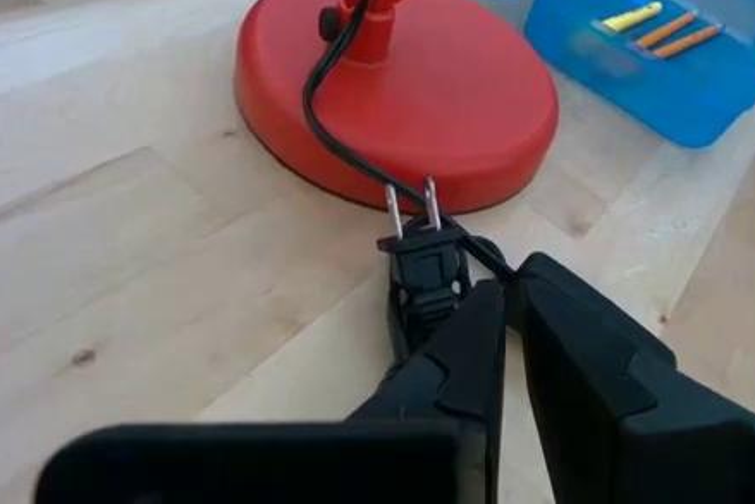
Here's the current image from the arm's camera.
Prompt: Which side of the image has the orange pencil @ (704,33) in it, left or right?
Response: right

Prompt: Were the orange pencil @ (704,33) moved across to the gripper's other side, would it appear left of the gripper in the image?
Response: yes

